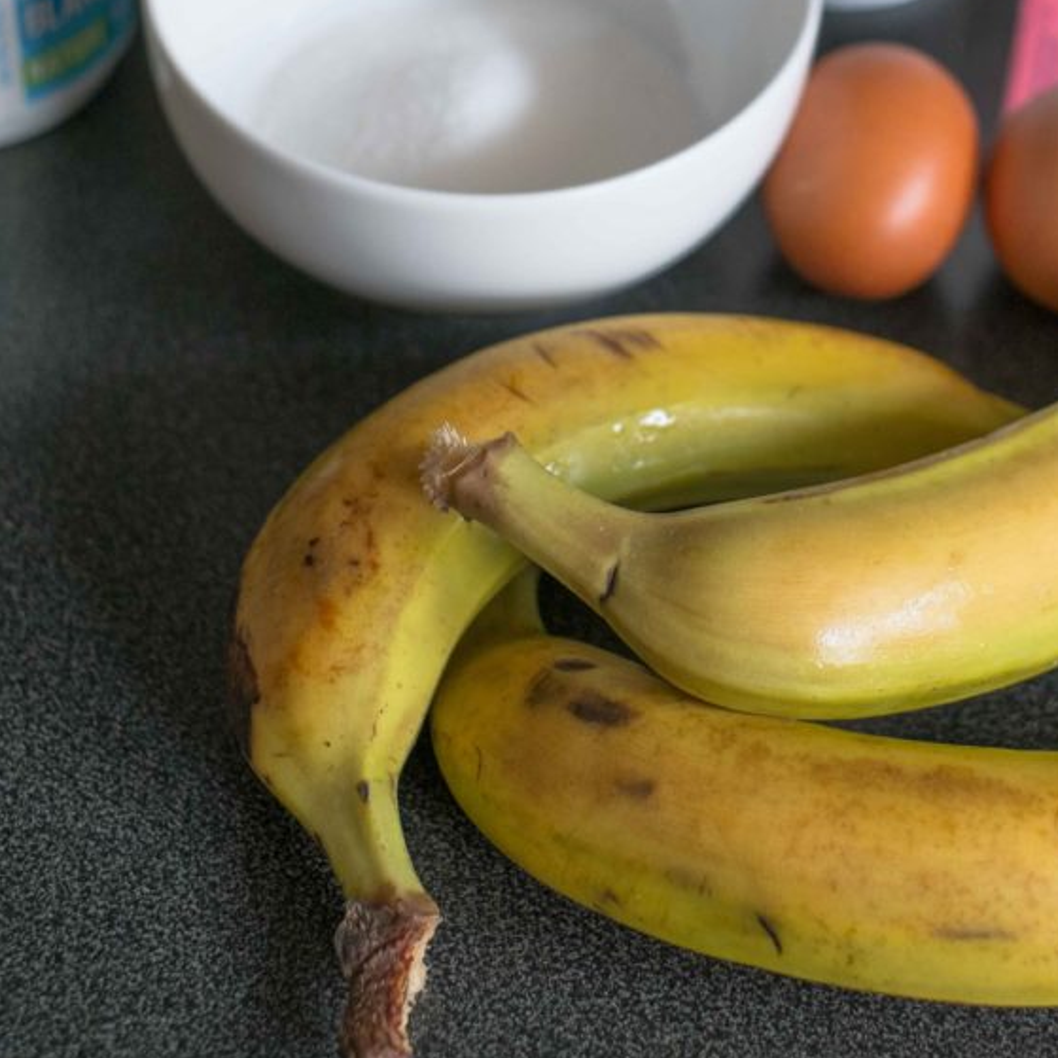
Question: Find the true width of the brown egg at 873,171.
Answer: 1.6 in

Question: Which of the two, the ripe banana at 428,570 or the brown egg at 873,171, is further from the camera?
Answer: the brown egg

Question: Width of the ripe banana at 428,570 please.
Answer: 1.5 in

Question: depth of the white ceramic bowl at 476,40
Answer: 27.5 in

